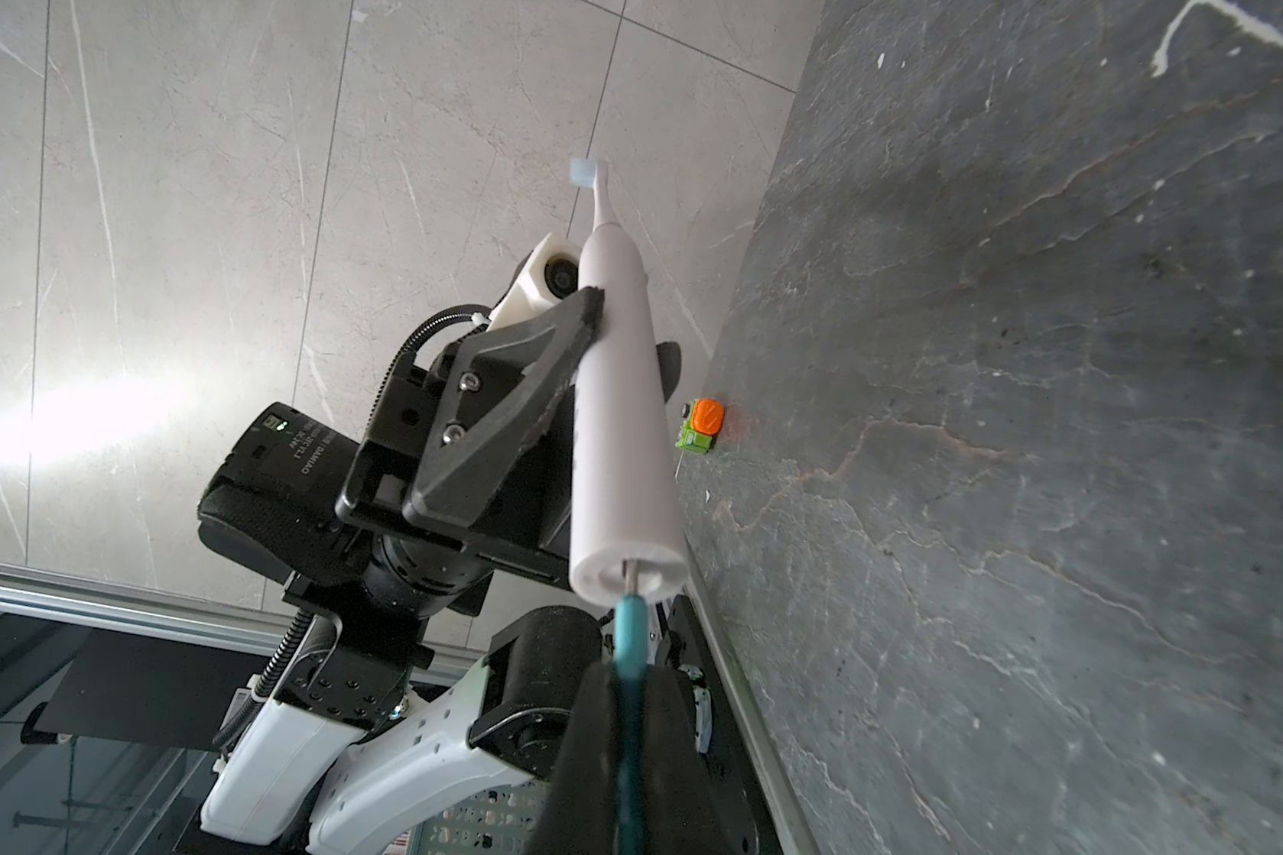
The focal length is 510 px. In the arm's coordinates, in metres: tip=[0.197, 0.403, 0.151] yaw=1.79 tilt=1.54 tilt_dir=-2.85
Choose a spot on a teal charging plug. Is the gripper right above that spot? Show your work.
Teal charging plug: pixel (630, 628)
Going straight down, the gripper lands at: (1206, 821)
Gap right in the image: about 0.013 m, after correcting for the viewing angle (in raw pixels, the point is left of the landing spot)
Gap up in the image: about 0.002 m
Image right, in the arm's axes = (cos(yaw), sin(yaw)) = (cos(1.79), sin(1.79)) = (-0.217, 0.976)
Image up, in the arm's axes = (-sin(yaw), cos(yaw)) = (-0.976, -0.217)
Move = gap right * image right + gap up * image up = 0.013 * (-0.217, 0.976) + 0.002 * (-0.976, -0.217) = (-0.005, 0.012) m
Target = tip + move = (0.197, 0.403) + (-0.005, 0.012) = (0.192, 0.415) m
Distance to move = sqrt((-0.005)^2 + 0.012^2) = 0.013 m
Lined up (within 0.02 m)? 0.013 < 0.02, so yes
